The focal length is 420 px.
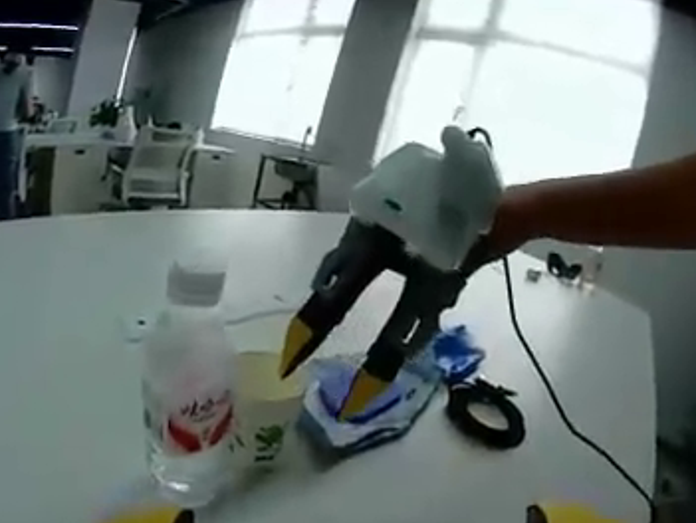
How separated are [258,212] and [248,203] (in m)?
2.640

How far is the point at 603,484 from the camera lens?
36.6 centimetres

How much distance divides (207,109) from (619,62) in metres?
4.162

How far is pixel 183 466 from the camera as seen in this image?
0.760ft

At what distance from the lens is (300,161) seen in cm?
323.6

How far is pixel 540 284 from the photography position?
1.349 metres

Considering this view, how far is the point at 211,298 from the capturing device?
0.219 metres

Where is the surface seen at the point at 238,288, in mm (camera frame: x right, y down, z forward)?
(-177, 40, 661)

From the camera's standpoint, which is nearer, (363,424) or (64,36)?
(363,424)

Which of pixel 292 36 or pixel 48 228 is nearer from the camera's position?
pixel 48 228

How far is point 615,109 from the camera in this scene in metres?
2.009

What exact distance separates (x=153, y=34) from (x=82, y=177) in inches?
175.77

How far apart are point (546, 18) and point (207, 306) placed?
2.963m

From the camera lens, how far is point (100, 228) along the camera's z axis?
793 millimetres

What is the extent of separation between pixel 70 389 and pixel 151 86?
21.282 ft

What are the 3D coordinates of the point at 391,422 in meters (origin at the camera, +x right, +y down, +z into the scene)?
(0.045, 0.164, 0.403)

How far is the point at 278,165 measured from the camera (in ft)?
10.764

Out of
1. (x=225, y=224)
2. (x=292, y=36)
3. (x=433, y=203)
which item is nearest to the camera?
(x=433, y=203)

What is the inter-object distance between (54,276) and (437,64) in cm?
289.7

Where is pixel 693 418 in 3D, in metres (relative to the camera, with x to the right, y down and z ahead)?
(1.622, 0.658, 1.349)

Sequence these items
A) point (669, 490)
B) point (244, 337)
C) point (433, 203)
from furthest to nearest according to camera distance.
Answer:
point (669, 490)
point (244, 337)
point (433, 203)

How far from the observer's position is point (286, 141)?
3.703 m

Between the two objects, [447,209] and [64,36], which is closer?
[447,209]
